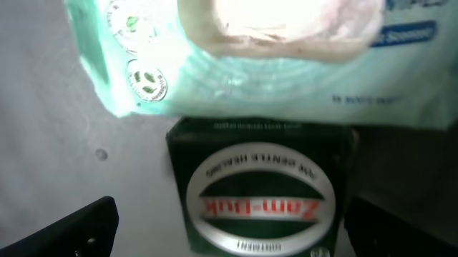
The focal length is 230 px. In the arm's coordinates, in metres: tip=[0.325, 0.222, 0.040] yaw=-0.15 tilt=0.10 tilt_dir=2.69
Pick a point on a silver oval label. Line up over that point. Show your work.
Silver oval label: pixel (261, 189)
Where the gripper would land: (228, 210)
Error right in the image ≈ 0.013 m
Error up in the image ≈ 0.014 m
Image right, in the arm's axes = (cos(yaw), sin(yaw)) = (cos(-0.15), sin(-0.15)) = (0.989, -0.149)
Image up, in the arm's axes = (-sin(yaw), cos(yaw)) = (0.149, 0.989)
Move = error right * image right + error up * image up = 0.013 * (0.989, -0.149) + 0.014 * (0.149, 0.989) = (0.015, 0.012) m
Target = tip + move = (0.325, 0.222) + (0.015, 0.012) = (0.340, 0.234) m
Distance to move = sqrt(0.015^2 + 0.012^2) = 0.019 m
Already lined up (within 0.02 m)? 0.019 < 0.02, so yes
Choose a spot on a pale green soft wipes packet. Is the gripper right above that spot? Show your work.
Pale green soft wipes packet: pixel (250, 64)
Where the gripper would land: (228, 210)
Error right in the image ≈ 0.007 m
Error up in the image ≈ 0.060 m
Image right, in the arm's axes = (cos(yaw), sin(yaw)) = (cos(-0.15), sin(-0.15)) = (0.989, -0.149)
Image up, in the arm's axes = (-sin(yaw), cos(yaw)) = (0.149, 0.989)
Move = error right * image right + error up * image up = 0.007 * (0.989, -0.149) + 0.060 * (0.149, 0.989) = (0.016, 0.058) m
Target = tip + move = (0.325, 0.222) + (0.016, 0.058) = (0.341, 0.280) m
Distance to move = sqrt(0.016^2 + 0.058^2) = 0.060 m
Lined up (within 0.02 m)? 0.060 >= 0.02, so no
